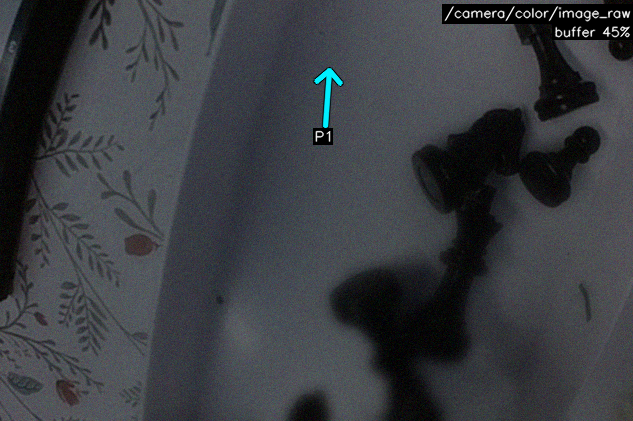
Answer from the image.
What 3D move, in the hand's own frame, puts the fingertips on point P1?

8 mm to the left; 65 mm up; 55 mm forward

